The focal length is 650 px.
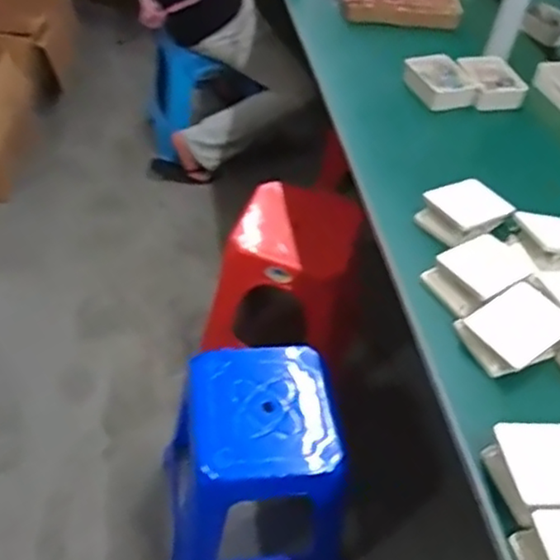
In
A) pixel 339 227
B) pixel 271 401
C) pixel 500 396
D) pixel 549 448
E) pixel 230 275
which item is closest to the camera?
pixel 549 448

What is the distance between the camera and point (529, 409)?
90.3cm

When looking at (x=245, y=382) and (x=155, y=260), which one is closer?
(x=245, y=382)

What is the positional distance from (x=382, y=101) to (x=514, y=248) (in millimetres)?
590

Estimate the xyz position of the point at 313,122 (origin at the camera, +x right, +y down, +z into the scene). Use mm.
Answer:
(114, -543, 2190)

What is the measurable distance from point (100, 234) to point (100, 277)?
15.7 centimetres

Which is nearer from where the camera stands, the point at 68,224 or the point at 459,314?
the point at 459,314

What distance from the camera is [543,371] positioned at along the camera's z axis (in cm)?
93.4

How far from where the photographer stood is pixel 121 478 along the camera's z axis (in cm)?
148.7

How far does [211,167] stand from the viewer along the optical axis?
2.18m

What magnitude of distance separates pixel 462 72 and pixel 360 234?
1.788 ft

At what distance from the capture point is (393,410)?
1653 mm

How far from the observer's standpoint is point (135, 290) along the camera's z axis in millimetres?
1905

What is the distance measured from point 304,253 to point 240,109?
641mm

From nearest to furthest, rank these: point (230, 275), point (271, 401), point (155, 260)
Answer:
point (271, 401), point (230, 275), point (155, 260)

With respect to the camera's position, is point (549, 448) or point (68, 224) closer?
point (549, 448)

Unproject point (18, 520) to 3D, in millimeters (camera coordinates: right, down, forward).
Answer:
(-571, 520, 1447)

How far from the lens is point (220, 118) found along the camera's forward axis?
6.908 feet

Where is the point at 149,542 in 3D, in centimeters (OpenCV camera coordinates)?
(-28.6, 56.6, 145.6)

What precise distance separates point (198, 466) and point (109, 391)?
0.43m

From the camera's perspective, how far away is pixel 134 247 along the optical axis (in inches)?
77.22

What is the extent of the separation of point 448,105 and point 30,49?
1360 millimetres

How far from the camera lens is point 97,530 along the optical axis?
4.785ft
